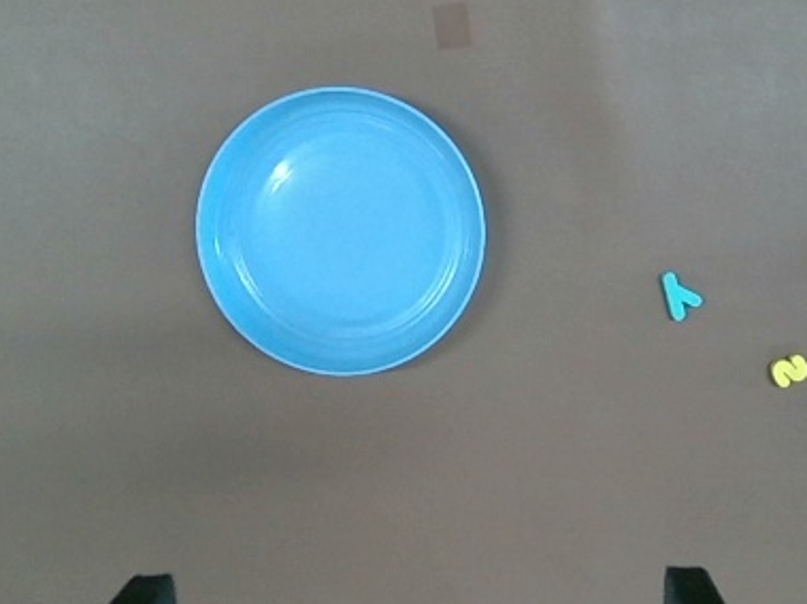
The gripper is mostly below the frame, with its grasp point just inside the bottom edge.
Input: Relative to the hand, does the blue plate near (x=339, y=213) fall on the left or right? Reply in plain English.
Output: From what I can see, left.
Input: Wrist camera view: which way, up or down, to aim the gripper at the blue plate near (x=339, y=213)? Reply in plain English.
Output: Looks like up.
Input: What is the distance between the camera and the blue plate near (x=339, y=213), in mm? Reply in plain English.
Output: That's 581 millimetres.
